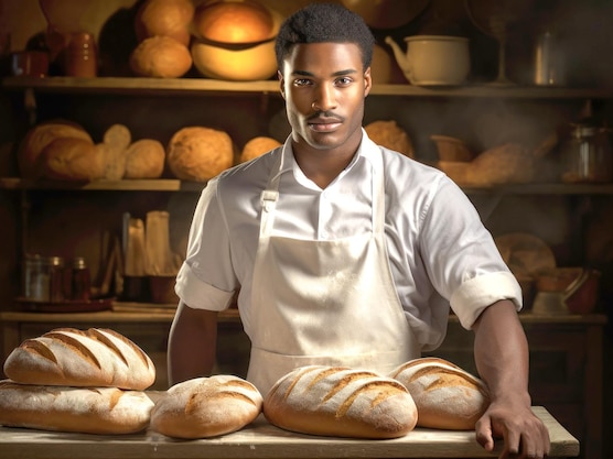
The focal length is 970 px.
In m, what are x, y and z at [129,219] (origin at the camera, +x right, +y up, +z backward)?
(-0.67, 0.04, -3.64)

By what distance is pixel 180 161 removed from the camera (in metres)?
3.50

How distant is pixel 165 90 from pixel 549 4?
1553 mm

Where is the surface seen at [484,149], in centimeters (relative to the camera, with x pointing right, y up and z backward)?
(70, 32, -382)

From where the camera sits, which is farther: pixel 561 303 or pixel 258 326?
pixel 561 303

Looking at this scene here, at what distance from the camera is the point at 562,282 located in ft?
11.5

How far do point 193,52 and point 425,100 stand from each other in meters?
0.93

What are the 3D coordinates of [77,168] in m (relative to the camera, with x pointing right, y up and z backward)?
(-0.82, 0.22, -3.45)

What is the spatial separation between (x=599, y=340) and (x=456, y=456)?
2.26 meters

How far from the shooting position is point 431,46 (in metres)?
3.51

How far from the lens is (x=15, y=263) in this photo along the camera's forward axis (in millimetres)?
3811

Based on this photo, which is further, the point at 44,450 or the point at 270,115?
the point at 270,115

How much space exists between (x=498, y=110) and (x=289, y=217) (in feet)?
6.69

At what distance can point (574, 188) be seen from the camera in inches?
141

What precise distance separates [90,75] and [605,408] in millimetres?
2364

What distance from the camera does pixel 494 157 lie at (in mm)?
3506

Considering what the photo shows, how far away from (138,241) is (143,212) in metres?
0.28

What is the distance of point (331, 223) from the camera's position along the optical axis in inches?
77.1

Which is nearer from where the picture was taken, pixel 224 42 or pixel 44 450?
pixel 44 450

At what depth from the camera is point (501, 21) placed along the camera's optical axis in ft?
11.9

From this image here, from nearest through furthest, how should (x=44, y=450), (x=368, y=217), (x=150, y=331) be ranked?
(x=44, y=450)
(x=368, y=217)
(x=150, y=331)

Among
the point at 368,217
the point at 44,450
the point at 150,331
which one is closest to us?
the point at 44,450

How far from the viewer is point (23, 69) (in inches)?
139
